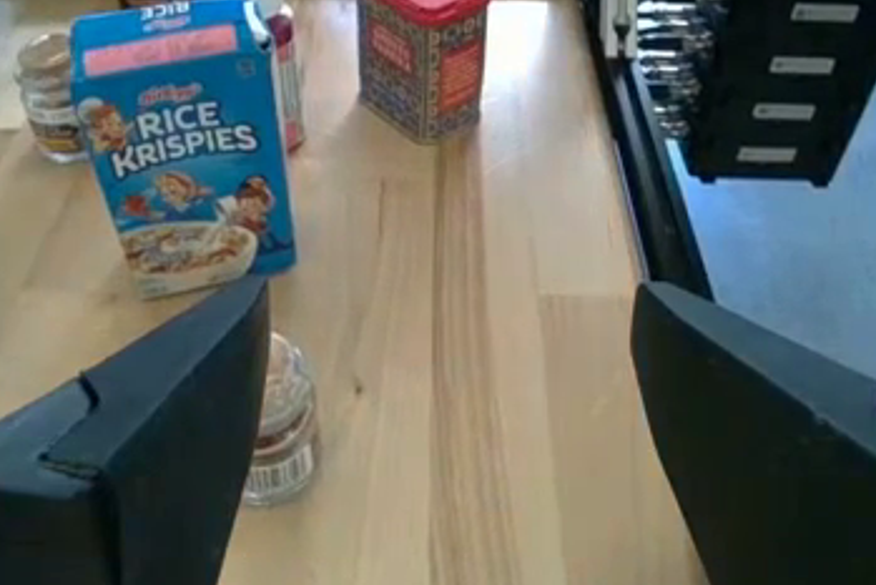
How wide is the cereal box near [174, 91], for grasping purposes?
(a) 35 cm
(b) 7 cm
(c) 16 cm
(b)

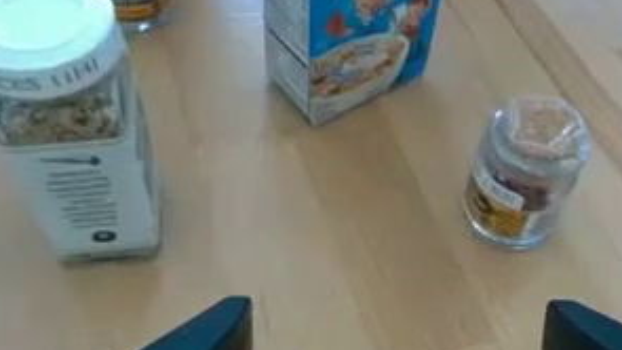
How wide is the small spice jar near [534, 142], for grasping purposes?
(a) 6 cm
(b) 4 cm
(b)

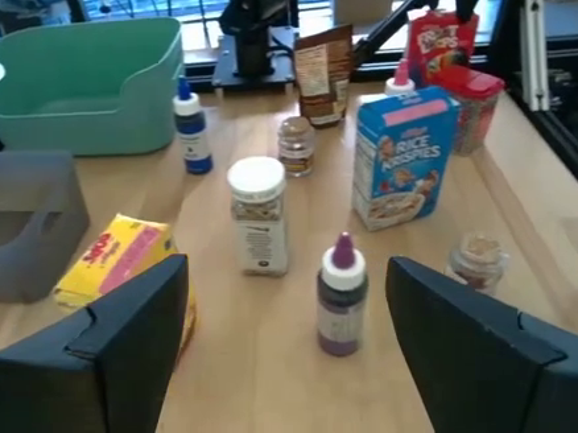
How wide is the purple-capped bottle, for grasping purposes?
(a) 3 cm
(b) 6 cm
(a)

